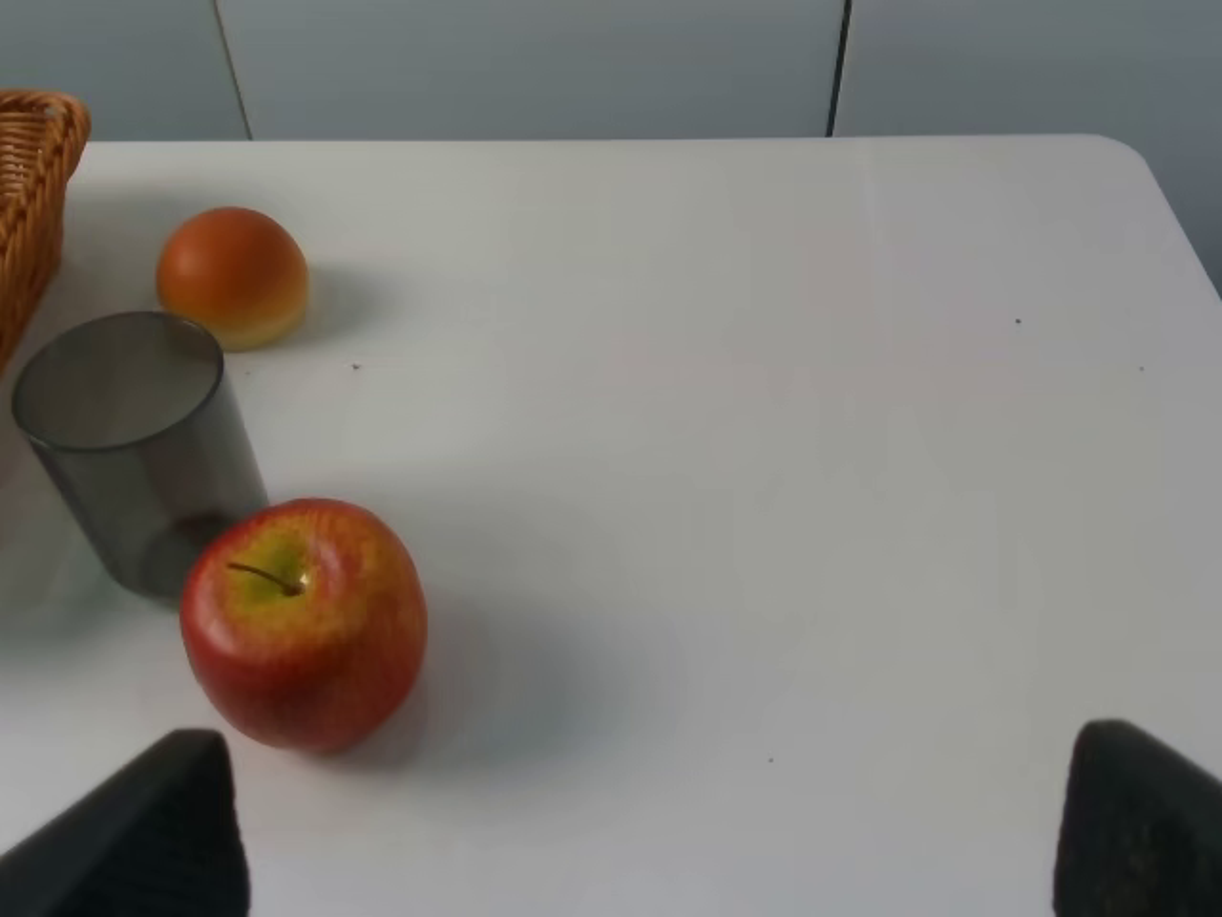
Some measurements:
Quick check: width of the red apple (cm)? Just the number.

7.3

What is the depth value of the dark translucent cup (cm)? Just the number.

37.5

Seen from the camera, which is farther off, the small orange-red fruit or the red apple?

small orange-red fruit

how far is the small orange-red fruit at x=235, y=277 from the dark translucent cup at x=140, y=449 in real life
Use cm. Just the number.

16.3

